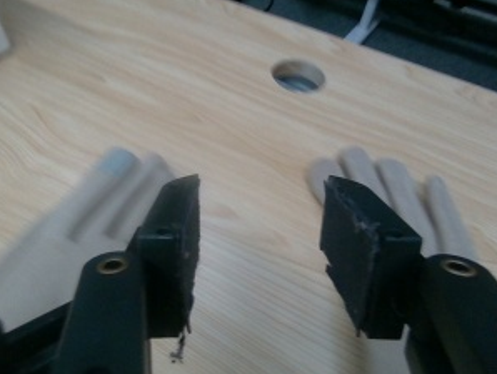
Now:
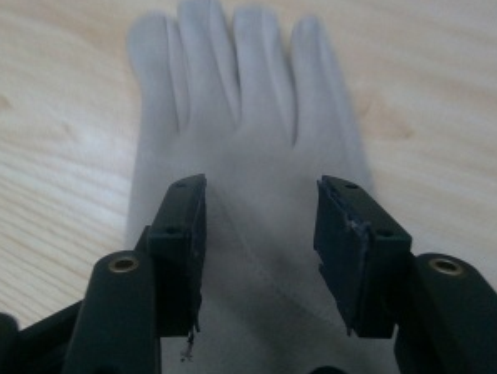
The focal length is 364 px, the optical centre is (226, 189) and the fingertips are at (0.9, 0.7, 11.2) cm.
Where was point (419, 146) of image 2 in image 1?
out of view
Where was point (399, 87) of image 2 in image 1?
[493, 227]
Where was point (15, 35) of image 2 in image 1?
[226, 161]
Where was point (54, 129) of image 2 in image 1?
[269, 235]
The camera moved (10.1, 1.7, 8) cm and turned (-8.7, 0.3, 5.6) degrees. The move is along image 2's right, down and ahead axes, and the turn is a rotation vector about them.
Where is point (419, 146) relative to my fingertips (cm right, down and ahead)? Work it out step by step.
Match in image 1: out of view, so can't triangulate
Depth: about 14.9 cm
Right of the camera = (x - centre x) * depth / focal length = (419 - 226) * 14.9 / 364 = 7.9 cm
Down from the camera = (y - centre y) * depth / focal length = (146 - 189) * 14.9 / 364 = -1.8 cm
From the fingertips = (right, down, depth) - fingertips = (7.9, -1.8, 14.9) - (0.9, 0.7, 11.2) = (7.0, -2.5, 3.7) cm
If I closed now, would that point be between the fingertips? no
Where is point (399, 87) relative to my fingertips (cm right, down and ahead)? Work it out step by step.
Match in image 1: (493, 227)
Lens distortion: small
With the camera's turn undone = (493, 227) rotated by (8.7, -0.3, -5.6) degrees = (490, 146)
Parallax in x = 490 - 399 = 91 px
Pixels from centre = 490 - 226 = 264 px
Depth = (focal length * move right - pixels from centre * move ahead) / parallax = (364 * 10.1 - 264 * 8) / 91 = (3676.4 - 2112) / 91 = 1564.4 / 91 = 17.2 cm
Right of the camera = (x - centre x) * depth / focal length = (399 - 226) * 17.2 / 364 = 8.2 cm
Down from the camera = (y - centre y) * depth / focal length = (87 - 189) * 17.2 / 364 = -4.8 cm
From the fingertips = (right, down, depth) - fingertips = (8.2, -4.8, 17.2) - (0.9, 0.7, 11.2) = (7.3, -5.5, 6.0) cm
If I closed now, would that point be between the fingertips? no
